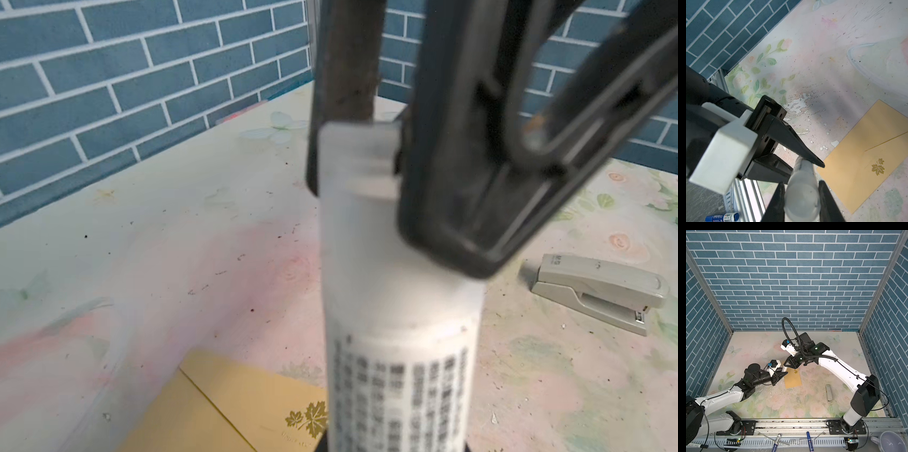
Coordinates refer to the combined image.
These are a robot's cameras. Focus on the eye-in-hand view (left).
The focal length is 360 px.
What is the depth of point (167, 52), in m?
0.521
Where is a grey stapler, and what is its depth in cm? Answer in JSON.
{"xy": [601, 289], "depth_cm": 32.3}
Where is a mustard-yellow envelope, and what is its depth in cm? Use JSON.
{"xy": [200, 438], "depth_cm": 24.7}
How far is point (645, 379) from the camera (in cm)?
29.5
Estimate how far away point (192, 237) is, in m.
0.393
